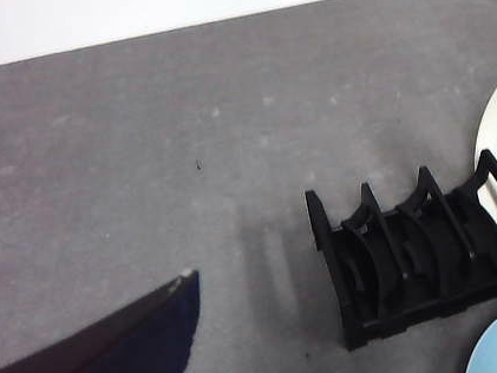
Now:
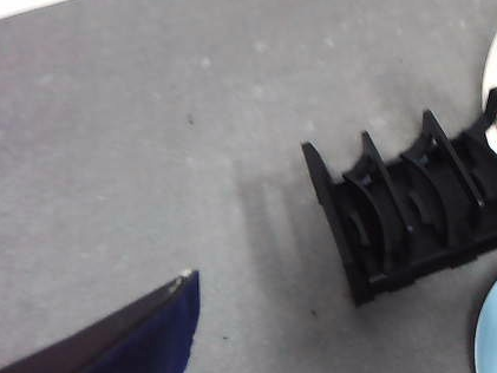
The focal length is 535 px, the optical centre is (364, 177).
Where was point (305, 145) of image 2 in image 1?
[308, 193]
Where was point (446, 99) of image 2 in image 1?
[441, 158]
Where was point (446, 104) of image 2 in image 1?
[441, 163]
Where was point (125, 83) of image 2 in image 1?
[138, 127]
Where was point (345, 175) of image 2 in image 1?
[343, 223]
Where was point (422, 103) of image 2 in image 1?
[418, 160]
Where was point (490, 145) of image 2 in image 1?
[481, 203]
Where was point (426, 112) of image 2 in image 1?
[423, 169]
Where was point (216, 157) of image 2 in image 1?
[221, 201]
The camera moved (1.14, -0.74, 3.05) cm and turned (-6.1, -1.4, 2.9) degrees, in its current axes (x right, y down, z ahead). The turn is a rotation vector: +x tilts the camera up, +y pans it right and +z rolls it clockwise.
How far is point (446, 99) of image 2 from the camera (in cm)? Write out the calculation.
In image 1: (441, 158)
Lens distortion: small
Without the rotation = (441, 158) rotated by (6.1, 1.4, -2.9) degrees = (453, 96)
Parallax in x = 453 - 446 = 7 px, too small to triangulate
Depth by eye ≈ 55.9 cm
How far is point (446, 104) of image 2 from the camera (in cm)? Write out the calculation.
In image 1: (441, 163)
Lens distortion: small
Without the rotation = (441, 163) rotated by (6.1, 1.4, -2.9) degrees = (453, 101)
Parallax in x = 453 - 446 = 7 px, too small to triangulate
Depth by eye ≈ 55.6 cm
